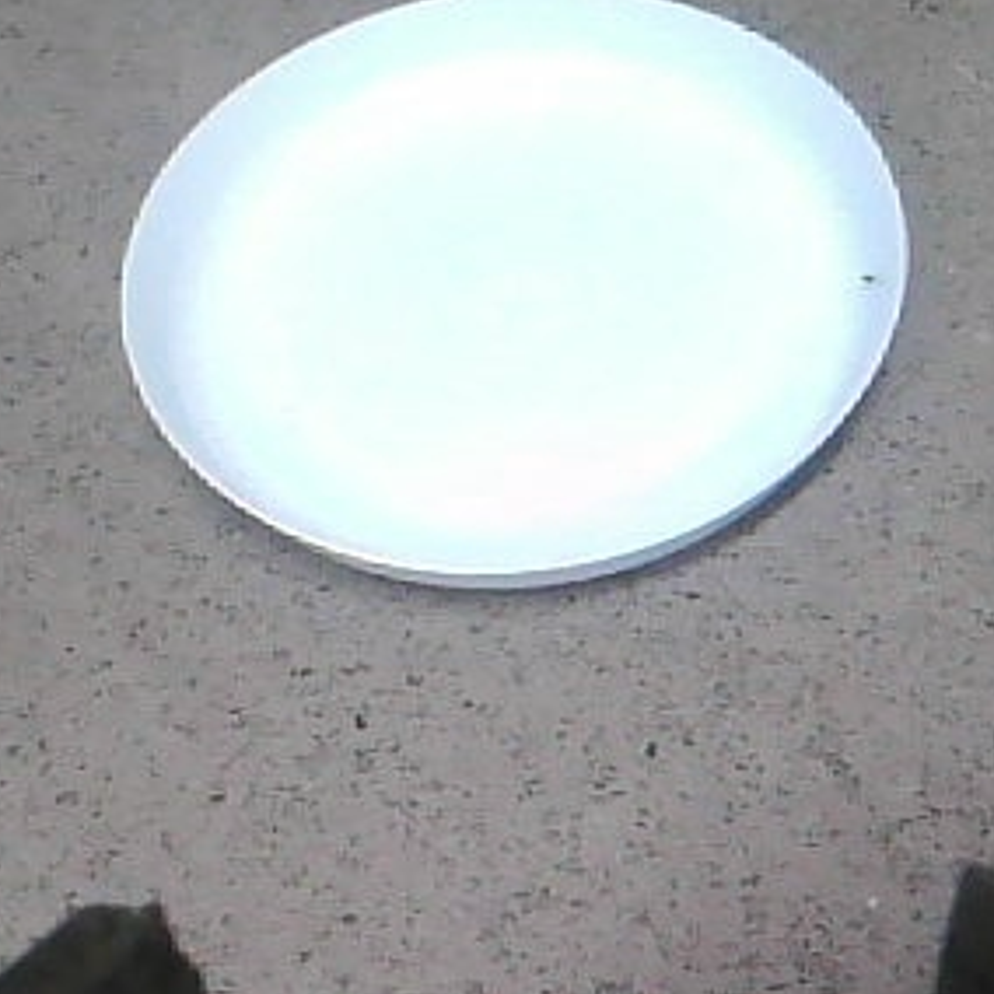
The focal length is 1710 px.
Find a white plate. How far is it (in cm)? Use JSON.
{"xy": [516, 544], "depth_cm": 37.4}
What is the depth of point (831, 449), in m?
0.389
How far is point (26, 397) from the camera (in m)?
0.414
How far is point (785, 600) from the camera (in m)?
0.369
